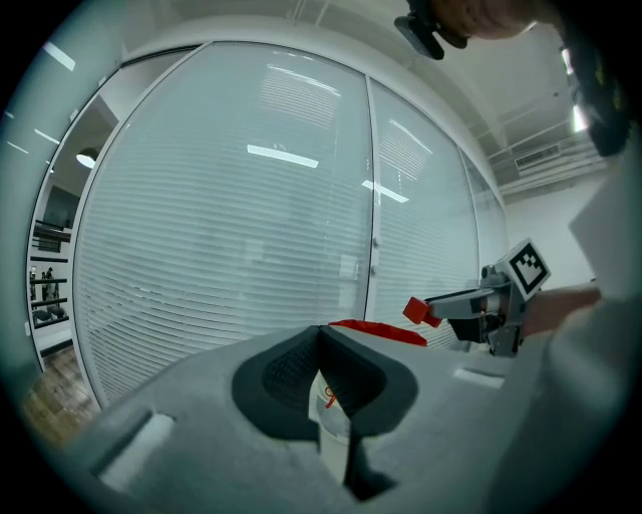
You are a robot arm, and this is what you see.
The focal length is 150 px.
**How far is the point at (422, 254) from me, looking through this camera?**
~23.6 in

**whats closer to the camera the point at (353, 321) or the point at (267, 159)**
the point at (353, 321)

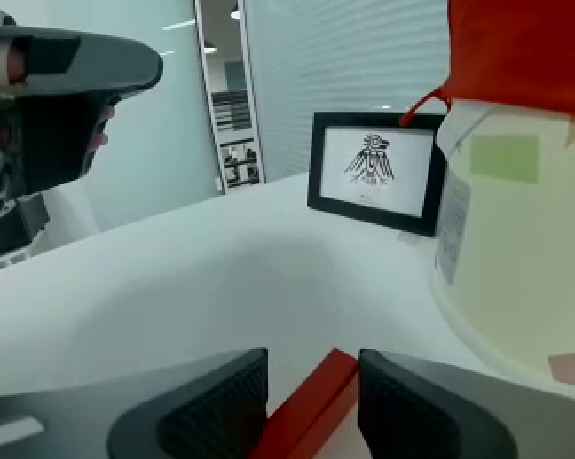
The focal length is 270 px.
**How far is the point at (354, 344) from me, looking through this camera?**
~5.5 in

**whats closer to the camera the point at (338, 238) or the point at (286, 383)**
the point at (286, 383)

